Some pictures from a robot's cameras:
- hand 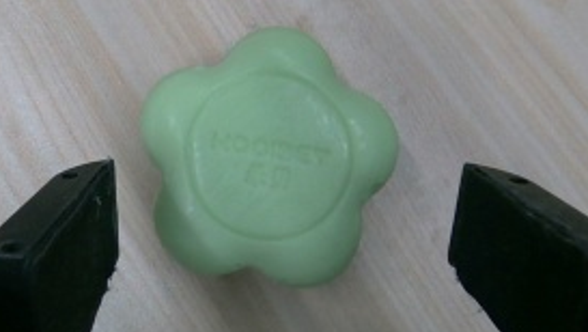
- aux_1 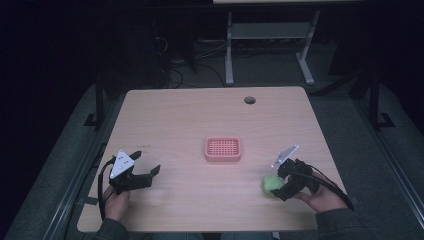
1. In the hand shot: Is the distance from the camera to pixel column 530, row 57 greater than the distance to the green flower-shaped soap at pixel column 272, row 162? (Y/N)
Y
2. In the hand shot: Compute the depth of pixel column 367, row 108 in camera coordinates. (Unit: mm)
114
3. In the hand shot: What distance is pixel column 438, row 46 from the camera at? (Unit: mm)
154
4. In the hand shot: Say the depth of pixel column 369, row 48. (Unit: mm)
150
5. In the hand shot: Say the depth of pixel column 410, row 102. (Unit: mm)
152
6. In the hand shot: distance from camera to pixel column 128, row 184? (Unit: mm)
136
